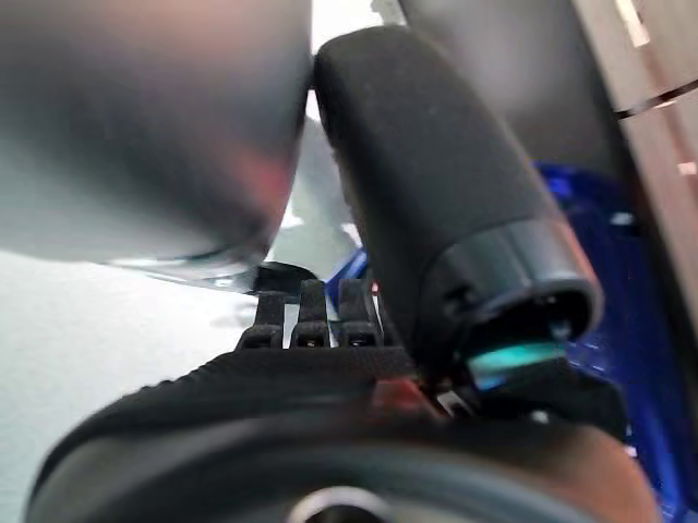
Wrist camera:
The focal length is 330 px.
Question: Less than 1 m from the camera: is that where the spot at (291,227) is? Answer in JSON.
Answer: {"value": true}

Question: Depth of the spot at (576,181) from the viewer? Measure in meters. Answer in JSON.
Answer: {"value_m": 0.360}

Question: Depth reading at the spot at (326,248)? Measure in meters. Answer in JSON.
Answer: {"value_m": 0.607}

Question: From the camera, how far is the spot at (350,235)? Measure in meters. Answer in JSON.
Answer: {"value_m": 0.615}

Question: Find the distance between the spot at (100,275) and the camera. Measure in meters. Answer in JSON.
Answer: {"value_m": 0.593}

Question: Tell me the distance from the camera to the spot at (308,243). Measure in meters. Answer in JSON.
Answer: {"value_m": 0.601}

